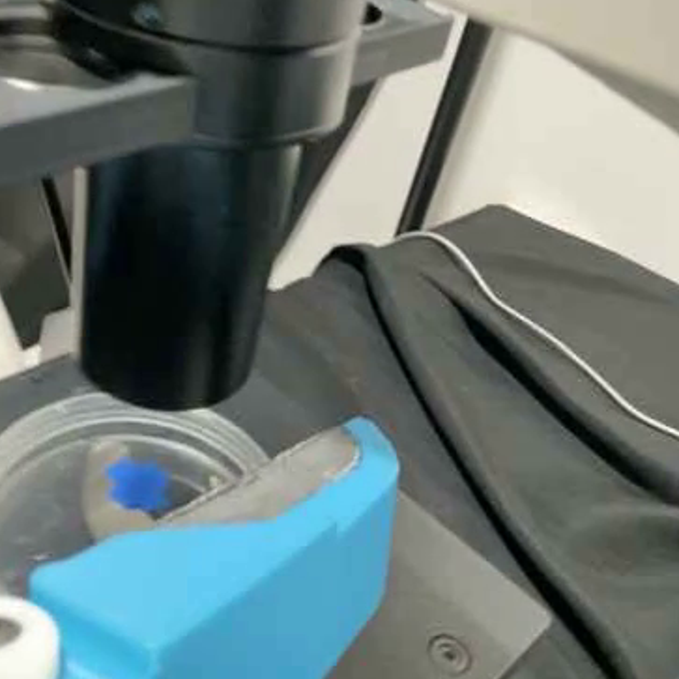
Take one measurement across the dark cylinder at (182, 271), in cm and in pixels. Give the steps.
True size ≈ 4.1 cm
Edge pixels: (83, 260), (265, 281)
Size in the image = sqrt((265 - 83)^2 + (281 - 260)^2) = 183 px
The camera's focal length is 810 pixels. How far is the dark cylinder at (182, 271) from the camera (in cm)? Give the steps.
Distance = focal length * true size / size in the image = 810 * 4.1 / 183 = 18.1 cm
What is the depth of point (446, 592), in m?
0.264
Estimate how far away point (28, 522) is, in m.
0.246
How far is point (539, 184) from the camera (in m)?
0.965
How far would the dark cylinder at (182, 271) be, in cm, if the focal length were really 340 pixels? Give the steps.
Distance = focal length * true size / size in the image = 340 * 4.1 / 183 = 7.6 cm
